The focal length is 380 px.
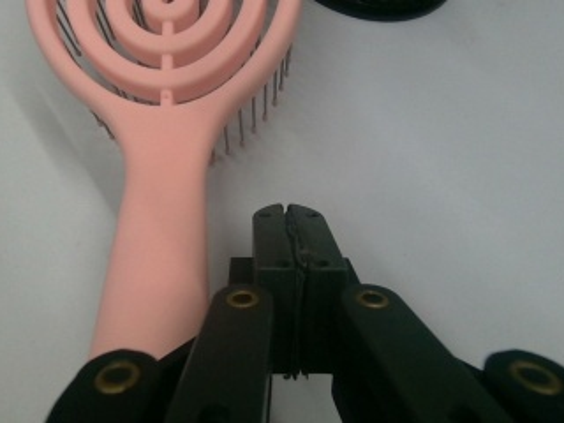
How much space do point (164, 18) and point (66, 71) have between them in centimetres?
2.9

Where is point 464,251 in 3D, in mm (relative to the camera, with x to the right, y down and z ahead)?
(57, 12, 124)

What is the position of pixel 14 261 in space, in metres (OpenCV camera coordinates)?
(-0.074, 0.014, 0.100)

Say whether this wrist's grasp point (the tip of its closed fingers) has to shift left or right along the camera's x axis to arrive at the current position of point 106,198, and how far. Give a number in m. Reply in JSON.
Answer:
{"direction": "left", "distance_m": 0.053}

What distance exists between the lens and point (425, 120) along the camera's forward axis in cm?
14.1

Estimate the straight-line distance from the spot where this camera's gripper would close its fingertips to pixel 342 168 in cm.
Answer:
3.2

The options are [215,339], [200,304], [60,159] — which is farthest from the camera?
[60,159]

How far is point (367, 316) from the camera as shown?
0.062 metres

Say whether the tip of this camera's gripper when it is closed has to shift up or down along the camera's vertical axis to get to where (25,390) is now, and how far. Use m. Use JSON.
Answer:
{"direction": "down", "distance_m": 0.038}

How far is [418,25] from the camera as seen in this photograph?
0.526ft

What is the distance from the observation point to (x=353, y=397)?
0.063 metres

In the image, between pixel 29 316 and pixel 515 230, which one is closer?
pixel 29 316

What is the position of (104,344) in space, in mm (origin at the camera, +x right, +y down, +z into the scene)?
(-35, 27, 74)

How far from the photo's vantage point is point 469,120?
0.145 meters

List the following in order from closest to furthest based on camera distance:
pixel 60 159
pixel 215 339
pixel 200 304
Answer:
1. pixel 215 339
2. pixel 200 304
3. pixel 60 159

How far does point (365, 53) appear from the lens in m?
0.149

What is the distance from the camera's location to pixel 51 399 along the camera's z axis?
90 mm

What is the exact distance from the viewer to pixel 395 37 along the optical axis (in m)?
0.156

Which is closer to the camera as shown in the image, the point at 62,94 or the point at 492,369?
the point at 492,369

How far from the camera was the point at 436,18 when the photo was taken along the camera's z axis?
0.536 feet

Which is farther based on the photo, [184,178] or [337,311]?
[184,178]

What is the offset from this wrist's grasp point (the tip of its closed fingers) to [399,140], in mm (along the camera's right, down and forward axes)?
(40, -31, 24)

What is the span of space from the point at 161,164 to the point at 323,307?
0.051 metres

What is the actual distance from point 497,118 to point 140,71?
0.127 m

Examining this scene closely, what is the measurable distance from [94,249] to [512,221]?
0.131 metres

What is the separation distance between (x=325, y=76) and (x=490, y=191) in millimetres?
70

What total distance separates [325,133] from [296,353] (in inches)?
3.22
